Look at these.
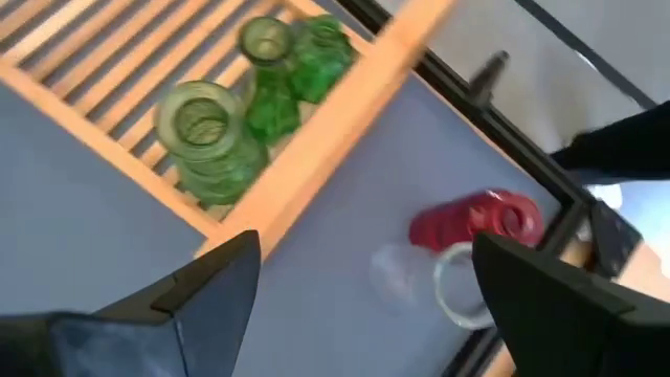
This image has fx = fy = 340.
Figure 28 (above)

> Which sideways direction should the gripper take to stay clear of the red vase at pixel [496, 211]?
left
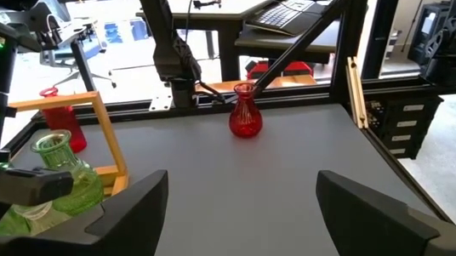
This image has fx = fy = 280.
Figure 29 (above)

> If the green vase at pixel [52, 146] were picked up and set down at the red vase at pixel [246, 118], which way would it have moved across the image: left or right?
right
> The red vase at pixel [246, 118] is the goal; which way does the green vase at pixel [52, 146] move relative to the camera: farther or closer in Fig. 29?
farther
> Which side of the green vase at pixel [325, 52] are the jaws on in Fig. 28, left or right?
right
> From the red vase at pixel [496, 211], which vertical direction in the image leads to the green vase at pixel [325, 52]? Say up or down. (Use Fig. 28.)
up
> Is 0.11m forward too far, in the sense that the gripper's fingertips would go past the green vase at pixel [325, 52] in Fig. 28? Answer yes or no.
no
